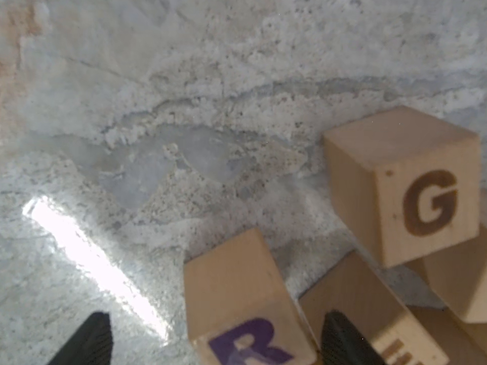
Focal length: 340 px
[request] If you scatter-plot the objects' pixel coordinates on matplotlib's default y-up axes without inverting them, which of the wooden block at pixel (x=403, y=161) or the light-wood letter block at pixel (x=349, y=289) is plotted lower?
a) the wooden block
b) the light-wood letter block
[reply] a)
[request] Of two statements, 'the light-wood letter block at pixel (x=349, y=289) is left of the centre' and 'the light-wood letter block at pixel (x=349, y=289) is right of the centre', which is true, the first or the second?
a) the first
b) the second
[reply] b)
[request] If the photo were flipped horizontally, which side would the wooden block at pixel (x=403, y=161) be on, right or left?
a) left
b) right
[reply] a)
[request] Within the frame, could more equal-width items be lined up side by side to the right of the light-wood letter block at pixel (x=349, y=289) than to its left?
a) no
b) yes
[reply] a)
